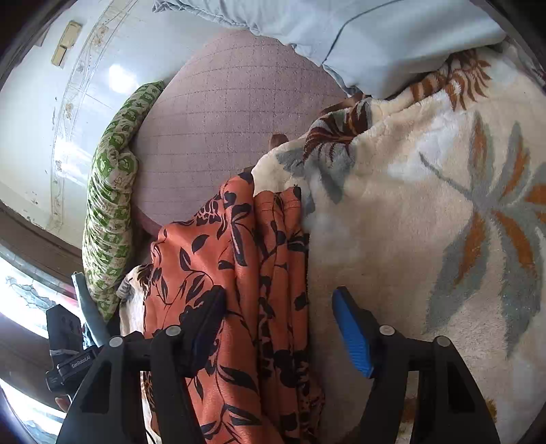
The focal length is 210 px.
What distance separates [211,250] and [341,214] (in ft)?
0.330

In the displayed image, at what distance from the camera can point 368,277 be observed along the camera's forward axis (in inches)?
4.96

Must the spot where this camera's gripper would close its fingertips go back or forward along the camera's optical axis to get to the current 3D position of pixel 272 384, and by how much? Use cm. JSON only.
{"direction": "back", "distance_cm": 3.4}

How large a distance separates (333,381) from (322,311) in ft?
0.170

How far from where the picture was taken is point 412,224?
0.388ft

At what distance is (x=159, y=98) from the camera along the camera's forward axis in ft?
0.969

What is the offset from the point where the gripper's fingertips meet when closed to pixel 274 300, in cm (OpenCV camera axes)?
(-0.2, 0.4, -0.6)

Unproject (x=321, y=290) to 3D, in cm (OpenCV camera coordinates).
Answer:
(3.1, 4.0, 14.0)

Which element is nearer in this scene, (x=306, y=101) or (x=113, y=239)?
(x=306, y=101)

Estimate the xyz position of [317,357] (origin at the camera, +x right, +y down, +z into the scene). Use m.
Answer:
(0.029, 0.086, 0.126)

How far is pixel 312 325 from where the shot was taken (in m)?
0.136

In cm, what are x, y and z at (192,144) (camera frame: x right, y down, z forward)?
(-13.1, -14.0, 29.3)

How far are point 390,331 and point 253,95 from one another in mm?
292

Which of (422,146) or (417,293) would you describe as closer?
(417,293)

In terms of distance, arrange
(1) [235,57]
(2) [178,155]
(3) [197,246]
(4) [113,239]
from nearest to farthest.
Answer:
1. (3) [197,246]
2. (1) [235,57]
3. (2) [178,155]
4. (4) [113,239]

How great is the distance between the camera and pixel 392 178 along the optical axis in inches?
5.36

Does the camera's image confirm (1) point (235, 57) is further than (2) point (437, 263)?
Yes

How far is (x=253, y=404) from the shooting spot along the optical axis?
0.262ft

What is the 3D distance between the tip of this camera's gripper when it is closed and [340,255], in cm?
5.0

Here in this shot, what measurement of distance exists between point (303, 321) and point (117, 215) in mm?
406

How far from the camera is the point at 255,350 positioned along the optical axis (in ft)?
0.346

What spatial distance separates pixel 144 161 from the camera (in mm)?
319

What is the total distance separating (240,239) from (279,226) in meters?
0.031

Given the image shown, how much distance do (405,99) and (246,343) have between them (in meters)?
0.222

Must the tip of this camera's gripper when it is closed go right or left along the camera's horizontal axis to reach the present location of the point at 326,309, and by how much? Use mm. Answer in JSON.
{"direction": "right", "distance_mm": 33}

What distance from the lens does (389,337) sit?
6.9cm

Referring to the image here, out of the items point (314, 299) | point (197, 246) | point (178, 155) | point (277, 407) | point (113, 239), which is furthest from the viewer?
point (113, 239)
